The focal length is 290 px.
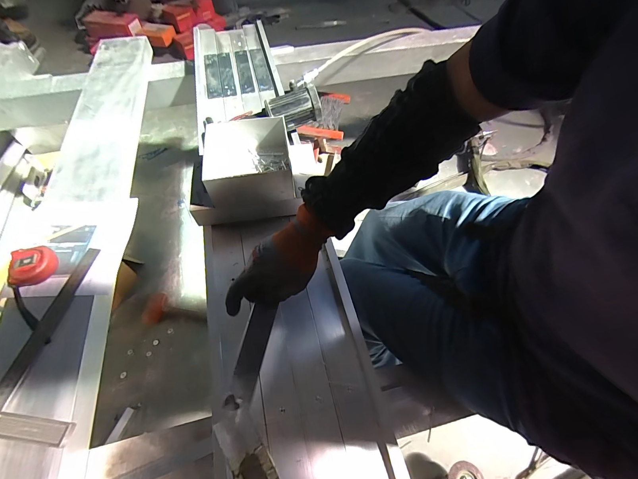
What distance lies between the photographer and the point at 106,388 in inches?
36.92

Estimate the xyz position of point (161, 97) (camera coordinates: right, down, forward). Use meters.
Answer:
(-0.558, -0.503, 1.029)

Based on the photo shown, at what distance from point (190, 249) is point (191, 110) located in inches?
36.97

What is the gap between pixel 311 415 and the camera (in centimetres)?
42.3

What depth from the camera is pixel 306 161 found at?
1325mm

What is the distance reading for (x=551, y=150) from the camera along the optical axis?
153.4 centimetres

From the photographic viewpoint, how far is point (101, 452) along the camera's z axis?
0.434 meters

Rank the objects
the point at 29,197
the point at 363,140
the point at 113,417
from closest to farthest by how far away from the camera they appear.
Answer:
the point at 363,140 < the point at 113,417 < the point at 29,197

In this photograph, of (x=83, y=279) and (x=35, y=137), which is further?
(x=35, y=137)

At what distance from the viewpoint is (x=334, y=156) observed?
4.641ft

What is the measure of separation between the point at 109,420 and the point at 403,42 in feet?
5.427

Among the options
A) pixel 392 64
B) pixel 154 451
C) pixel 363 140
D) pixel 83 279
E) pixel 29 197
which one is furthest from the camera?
pixel 29 197

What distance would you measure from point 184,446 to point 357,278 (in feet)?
1.232

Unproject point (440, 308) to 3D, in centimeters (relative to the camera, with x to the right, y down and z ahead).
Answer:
(19.2, 10.9, 45.8)

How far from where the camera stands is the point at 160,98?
1.031 metres

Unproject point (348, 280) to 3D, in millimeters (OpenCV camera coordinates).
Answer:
(54, 76, 540)

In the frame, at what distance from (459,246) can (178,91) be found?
1.042 m

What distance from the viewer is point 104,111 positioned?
786 mm

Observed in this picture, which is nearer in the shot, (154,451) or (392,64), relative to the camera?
(154,451)

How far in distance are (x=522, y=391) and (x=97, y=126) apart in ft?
3.364

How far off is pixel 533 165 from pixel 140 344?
75.93 inches

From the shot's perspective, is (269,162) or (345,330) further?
(269,162)

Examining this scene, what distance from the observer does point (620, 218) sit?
197 millimetres
